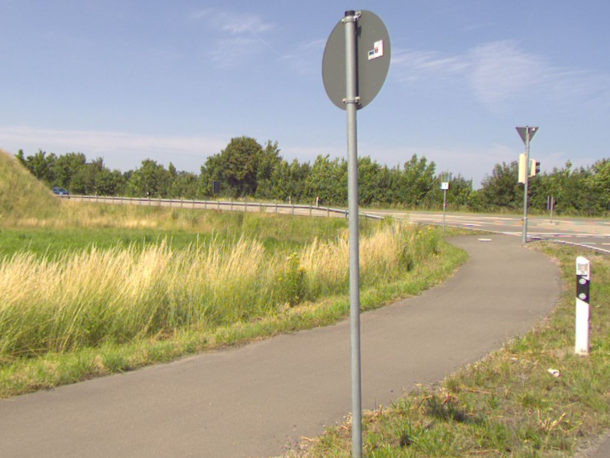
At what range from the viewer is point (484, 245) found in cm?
2629

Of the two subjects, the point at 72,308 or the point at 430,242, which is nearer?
the point at 72,308

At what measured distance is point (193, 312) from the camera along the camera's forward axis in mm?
9734

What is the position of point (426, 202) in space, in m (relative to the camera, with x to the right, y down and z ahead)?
(12.21, -2.66, 70.77)

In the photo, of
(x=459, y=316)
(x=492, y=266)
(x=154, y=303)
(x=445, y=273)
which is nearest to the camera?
(x=154, y=303)

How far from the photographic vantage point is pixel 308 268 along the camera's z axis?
483 inches

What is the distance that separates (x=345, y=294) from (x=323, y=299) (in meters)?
0.78

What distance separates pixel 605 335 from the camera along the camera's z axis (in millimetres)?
8777

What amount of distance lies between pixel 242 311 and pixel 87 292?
2.96m

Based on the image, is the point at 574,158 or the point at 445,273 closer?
the point at 445,273

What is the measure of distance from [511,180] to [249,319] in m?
56.0

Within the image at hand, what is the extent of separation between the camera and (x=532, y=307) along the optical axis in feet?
40.4

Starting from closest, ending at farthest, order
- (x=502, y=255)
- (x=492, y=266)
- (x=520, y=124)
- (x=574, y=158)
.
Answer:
(x=492, y=266), (x=502, y=255), (x=520, y=124), (x=574, y=158)

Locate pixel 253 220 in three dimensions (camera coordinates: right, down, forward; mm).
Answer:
(-3905, -626, 48575)

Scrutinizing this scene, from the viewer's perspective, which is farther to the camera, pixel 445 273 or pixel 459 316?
pixel 445 273

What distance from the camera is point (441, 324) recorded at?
10.2m

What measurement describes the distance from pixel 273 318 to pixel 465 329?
267 cm

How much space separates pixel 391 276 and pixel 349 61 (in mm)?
12146

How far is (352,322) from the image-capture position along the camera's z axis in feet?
33.2

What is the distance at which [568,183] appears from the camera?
61285mm

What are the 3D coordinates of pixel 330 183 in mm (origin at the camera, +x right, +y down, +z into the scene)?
(2823, -5172, 77804)

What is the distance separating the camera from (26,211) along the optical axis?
52688mm

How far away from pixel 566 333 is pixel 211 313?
15.9ft
